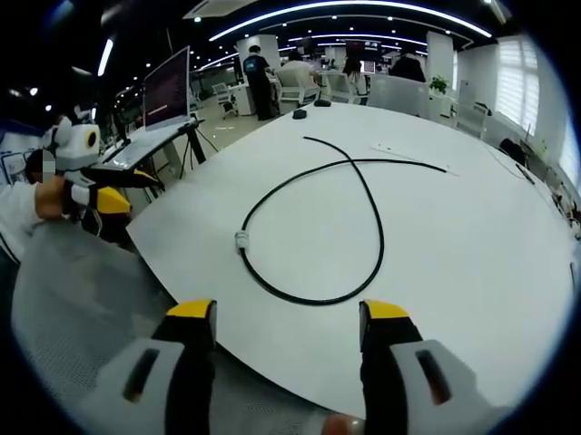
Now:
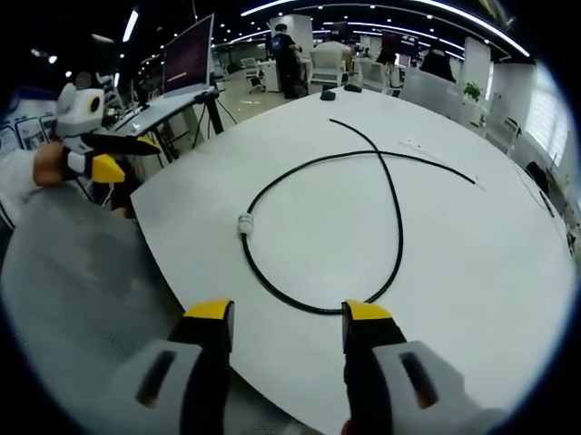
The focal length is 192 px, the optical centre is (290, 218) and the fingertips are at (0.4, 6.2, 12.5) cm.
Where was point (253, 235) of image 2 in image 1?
[250, 249]
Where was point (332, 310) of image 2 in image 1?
[330, 300]
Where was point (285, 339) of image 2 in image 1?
[294, 332]
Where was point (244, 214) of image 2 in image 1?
[239, 231]
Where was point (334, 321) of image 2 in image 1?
[333, 309]
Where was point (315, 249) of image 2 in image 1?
[307, 252]
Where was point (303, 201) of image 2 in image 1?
[290, 213]
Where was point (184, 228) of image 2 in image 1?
[185, 252]
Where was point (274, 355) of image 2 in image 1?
[286, 348]
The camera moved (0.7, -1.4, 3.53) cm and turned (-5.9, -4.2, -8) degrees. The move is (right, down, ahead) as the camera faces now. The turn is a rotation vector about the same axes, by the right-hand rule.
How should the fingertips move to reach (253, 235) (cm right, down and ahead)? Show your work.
Match in image 1: (250, 249)
Lens distortion: small
Without the rotation = (250, 249) rotated by (5.9, 4.2, 8) degrees = (262, 224)
Shift in y = 224 - 235 = -11 px
Pixels from centre = 224 - 218 = 6 px
Depth = (focal length * move down - pixels from centre * move ahead) / shift = (192 * (-1.4) - 6 * 3.53) / (-11) = (-268.8 - 21.18) / (-11) = -289.98 / (-11) = 26.4 cm
Right of the camera: about -5.3 cm
Down from the camera: about 2.5 cm
From the fingertips = (right, down, depth) - fingertips = (-5.3, 2.5, 26.4) - (0.4, 6.2, 12.5) = (-5.7, -3.7, 13.9) cm
Between the fingers? no
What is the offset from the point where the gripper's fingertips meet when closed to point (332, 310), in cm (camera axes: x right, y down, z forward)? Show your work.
Match in image 1: (330, 300)
Lens distortion: small
Without the rotation = (330, 300) rotated by (5.9, 4.2, 8) degrees = (333, 284)
Shift in y = 284 - 310 = -26 px
Pixels from centre = 284 - 218 = 66 px
Depth = (focal length * move down - pixels from centre * move ahead) / shift = (192 * (-1.4) - 66 * 3.53) / (-26) = (-268.8 - 232.98) / (-26) = -501.78 / (-26) = 19.3 cm
Right of the camera: about 4.7 cm
Down from the camera: about 10.3 cm
From the fingertips = (right, down, depth) - fingertips = (4.7, 10.3, 19.3) - (0.4, 6.2, 12.5) = (4.3, 4.1, 6.8) cm
Between the fingers? no
